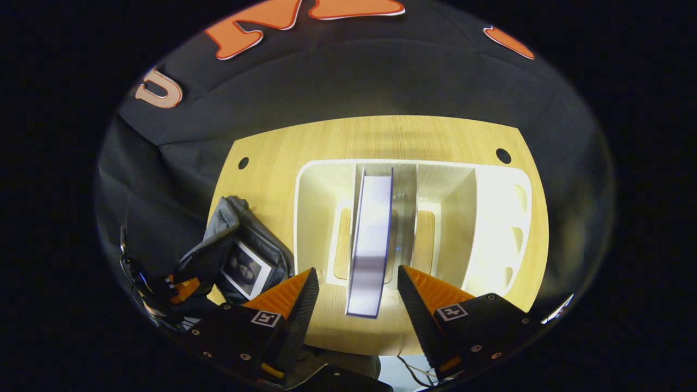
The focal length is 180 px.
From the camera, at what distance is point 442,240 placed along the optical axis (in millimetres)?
302

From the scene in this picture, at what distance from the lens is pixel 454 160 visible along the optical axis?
360 mm

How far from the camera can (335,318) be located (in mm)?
350

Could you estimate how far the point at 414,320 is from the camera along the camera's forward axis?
9.0cm

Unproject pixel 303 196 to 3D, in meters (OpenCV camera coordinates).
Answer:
(-0.064, -0.029, 0.265)

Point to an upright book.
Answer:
[372,239]

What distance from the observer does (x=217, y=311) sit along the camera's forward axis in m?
0.063

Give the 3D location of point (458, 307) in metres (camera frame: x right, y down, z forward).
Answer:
(0.058, 0.055, 0.066)

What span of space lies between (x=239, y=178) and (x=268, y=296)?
1.965 ft

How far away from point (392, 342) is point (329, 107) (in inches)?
27.46

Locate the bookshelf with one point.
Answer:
[496, 218]

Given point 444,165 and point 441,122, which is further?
point 441,122

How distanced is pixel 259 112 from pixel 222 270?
554mm

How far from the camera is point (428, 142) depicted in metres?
0.385

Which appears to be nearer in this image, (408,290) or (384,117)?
(408,290)

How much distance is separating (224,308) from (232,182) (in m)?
0.641

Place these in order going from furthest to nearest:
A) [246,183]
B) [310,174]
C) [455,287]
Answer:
1. [246,183]
2. [310,174]
3. [455,287]

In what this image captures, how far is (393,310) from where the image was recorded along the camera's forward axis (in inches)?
12.41

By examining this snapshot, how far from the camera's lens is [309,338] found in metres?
0.352
